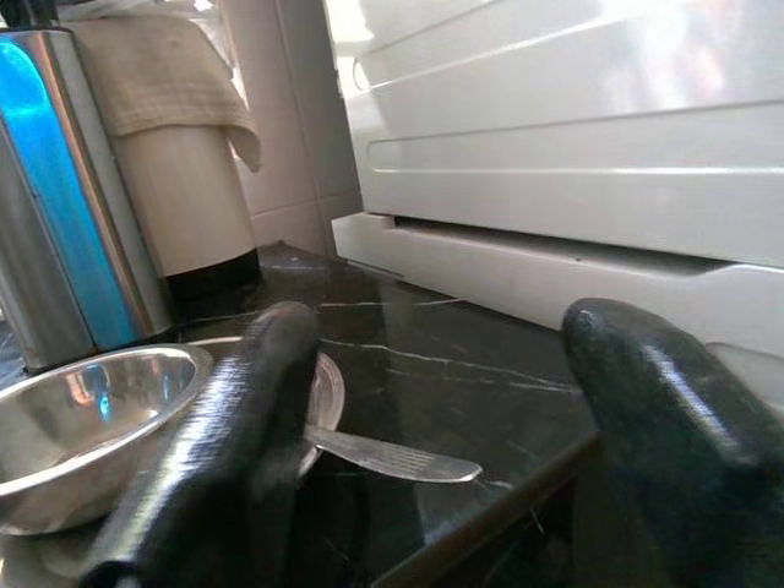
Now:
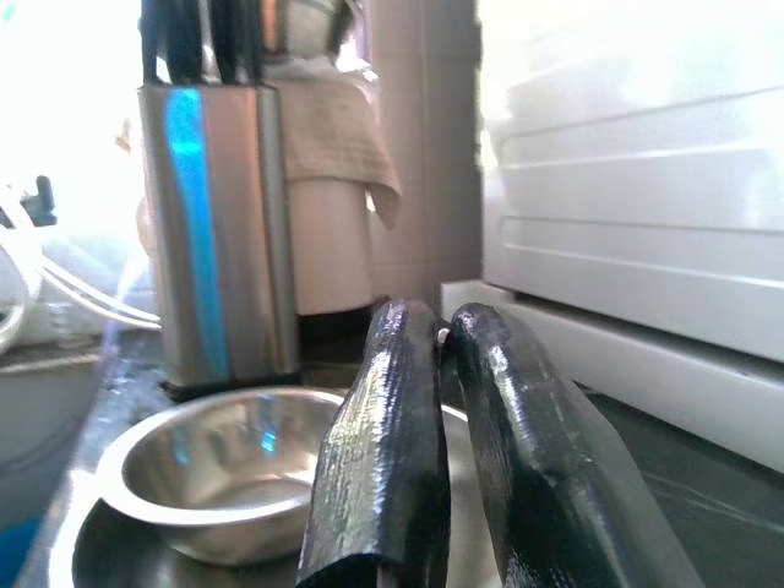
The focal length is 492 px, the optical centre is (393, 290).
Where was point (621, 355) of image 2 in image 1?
[484, 261]
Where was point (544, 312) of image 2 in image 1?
[419, 232]
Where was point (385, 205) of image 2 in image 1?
[246, 147]
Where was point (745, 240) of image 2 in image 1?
[561, 132]
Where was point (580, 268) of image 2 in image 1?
[439, 183]
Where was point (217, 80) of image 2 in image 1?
[4, 28]
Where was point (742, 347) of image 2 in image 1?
[573, 235]
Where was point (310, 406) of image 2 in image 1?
[139, 363]
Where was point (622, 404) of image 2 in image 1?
[479, 308]
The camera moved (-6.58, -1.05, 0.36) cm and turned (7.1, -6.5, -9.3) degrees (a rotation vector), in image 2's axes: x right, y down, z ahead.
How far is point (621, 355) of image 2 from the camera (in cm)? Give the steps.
In image 1: (484, 261)
Lens distortion: small
Without the rotation = (484, 261) rotated by (-7.1, 6.5, 9.3) degrees = (542, 342)
Shift in x = 542 - 621 = -79 px
Pixels from centre = 542 - 393 = 149 px
Depth = (focal length · move right - pixels from centre · move ahead) / shift = (492 · (-6.58) - 149 · 0.36) / (-79) = (-3237.36 - 53.64) / (-79) = -3291 / (-79) = 41.7 cm
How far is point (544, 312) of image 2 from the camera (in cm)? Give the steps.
In image 1: (419, 232)
Lens distortion: small
Without the rotation = (419, 232) rotated by (-7.1, 6.5, 9.3) degrees = (479, 302)
Shift in x = 479 - 544 = -65 px
Pixels from centre = 479 - 393 = 86 px
Depth = (focal length · move right - pixels from centre · move ahead) / shift = (492 · (-6.58) - 86 · 0.36) / (-65) = (-3237.36 - 30.96) / (-65) = -3268.32 / (-65) = 50.3 cm
